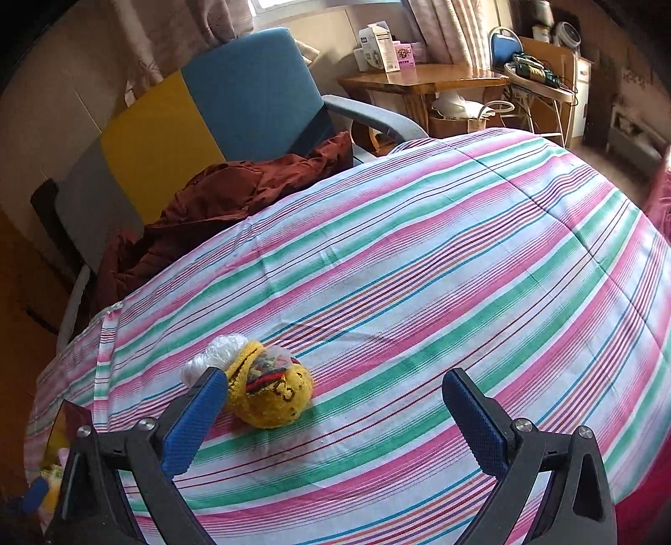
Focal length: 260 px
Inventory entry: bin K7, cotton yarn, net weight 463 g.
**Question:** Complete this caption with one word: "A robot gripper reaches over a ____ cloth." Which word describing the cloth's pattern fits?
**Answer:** Striped

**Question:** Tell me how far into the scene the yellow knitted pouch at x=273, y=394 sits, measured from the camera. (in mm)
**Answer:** 148

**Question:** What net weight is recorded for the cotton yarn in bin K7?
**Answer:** 463 g

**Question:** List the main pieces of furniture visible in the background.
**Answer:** Chairs and a wooden table

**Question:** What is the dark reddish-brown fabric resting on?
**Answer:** The chair

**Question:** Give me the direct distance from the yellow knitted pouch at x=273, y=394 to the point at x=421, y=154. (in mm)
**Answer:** 368

